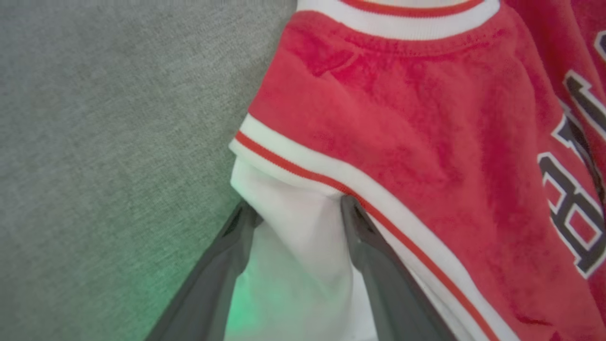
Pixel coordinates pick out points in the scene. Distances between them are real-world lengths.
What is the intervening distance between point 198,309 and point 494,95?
0.522ft

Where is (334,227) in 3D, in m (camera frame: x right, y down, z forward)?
(0.015, 0.028, 0.104)

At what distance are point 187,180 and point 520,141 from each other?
164 mm

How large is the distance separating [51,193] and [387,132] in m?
0.156

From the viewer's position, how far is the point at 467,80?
4.68 inches

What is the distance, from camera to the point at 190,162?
10.7 cm

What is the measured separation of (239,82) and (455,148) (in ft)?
0.362

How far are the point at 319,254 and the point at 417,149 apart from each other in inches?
2.61

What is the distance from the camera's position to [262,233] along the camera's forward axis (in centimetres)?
10.2

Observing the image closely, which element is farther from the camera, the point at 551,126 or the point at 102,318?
the point at 551,126

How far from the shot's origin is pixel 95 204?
0.101 meters

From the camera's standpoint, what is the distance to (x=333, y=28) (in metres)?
0.112

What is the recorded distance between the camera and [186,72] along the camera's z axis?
4.39 inches

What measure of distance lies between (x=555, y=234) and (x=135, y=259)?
0.201m

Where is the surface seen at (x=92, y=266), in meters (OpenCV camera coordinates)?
(-0.092, 0.045, 0.099)

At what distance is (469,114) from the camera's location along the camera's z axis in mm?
117

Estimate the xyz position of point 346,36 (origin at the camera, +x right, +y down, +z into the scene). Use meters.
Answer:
(0.022, -0.063, 0.113)

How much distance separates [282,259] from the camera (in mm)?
102

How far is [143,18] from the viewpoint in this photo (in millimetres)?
112
